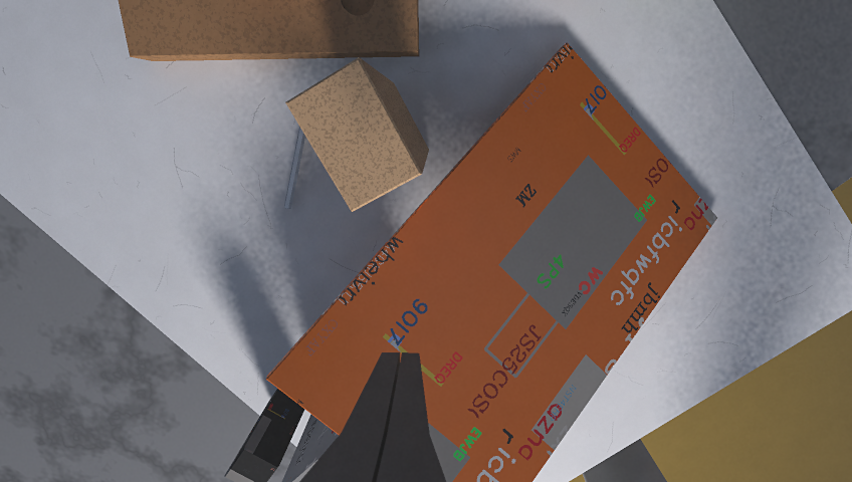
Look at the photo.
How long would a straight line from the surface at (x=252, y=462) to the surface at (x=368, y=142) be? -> 22.0 centimetres
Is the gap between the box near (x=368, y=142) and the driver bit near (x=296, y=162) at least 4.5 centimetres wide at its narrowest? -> nope
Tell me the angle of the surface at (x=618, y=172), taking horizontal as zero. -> 24°
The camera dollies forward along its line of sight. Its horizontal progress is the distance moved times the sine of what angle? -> 17°
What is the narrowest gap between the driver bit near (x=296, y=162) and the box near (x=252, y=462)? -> 13.5 centimetres
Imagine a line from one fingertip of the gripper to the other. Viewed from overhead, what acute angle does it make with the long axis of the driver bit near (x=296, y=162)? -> 74°
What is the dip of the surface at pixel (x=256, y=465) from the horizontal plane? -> 0°
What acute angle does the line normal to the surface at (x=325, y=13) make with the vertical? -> 0°
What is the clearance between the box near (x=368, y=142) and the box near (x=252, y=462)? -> 18.0 centimetres
